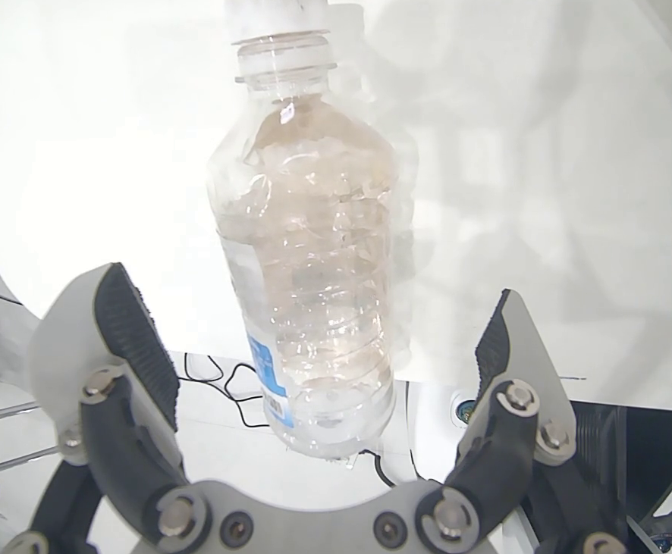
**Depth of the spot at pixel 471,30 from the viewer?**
124 mm

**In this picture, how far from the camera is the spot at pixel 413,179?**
156 mm

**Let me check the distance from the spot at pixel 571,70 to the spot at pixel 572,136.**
23 mm

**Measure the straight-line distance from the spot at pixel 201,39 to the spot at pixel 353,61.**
62 mm

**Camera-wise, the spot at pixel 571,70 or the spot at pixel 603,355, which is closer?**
The spot at pixel 571,70

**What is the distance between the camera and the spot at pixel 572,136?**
137 mm

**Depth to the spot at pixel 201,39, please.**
138 mm

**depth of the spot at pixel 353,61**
135 mm

